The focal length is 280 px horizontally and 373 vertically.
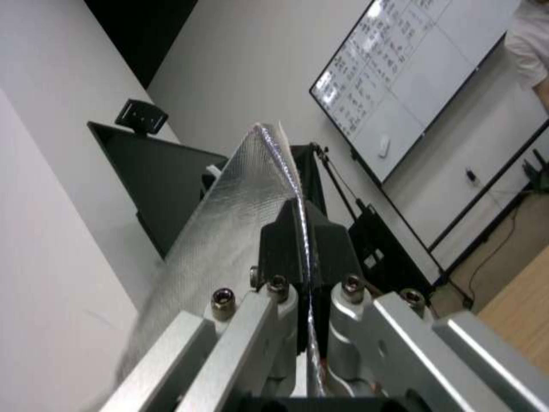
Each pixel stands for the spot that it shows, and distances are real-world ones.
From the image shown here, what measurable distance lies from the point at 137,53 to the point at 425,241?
3.276 meters

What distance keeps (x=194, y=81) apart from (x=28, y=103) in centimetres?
203.8

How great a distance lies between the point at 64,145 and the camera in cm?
100.2

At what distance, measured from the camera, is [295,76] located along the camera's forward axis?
8.605 ft

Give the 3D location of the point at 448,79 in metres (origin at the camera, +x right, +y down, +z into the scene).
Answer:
(1.339, -0.756, 2.119)

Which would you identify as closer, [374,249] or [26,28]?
[26,28]

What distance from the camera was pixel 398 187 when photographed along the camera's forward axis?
260.4 cm

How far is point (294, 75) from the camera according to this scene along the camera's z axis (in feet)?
8.610

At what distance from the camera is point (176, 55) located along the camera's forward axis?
2.920 m

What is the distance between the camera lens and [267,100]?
270.8 cm

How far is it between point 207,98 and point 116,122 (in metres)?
1.811

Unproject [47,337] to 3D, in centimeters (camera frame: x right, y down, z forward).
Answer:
(-76.9, 32.2, 94.2)

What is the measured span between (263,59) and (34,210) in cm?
219.2

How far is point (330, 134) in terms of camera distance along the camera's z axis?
2588 mm

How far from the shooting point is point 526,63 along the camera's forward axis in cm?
134.0

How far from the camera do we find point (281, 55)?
263.8cm

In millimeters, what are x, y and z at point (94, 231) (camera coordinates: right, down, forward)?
(-575, 50, 888)

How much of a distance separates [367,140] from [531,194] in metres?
1.418

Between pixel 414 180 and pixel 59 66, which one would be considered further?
pixel 414 180

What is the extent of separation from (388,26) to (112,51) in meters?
2.026

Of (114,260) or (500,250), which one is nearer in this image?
(114,260)

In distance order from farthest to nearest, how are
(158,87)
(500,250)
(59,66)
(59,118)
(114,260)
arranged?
1. (158,87)
2. (500,250)
3. (59,66)
4. (59,118)
5. (114,260)

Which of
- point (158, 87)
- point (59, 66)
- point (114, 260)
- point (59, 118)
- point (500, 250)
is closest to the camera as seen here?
point (114, 260)
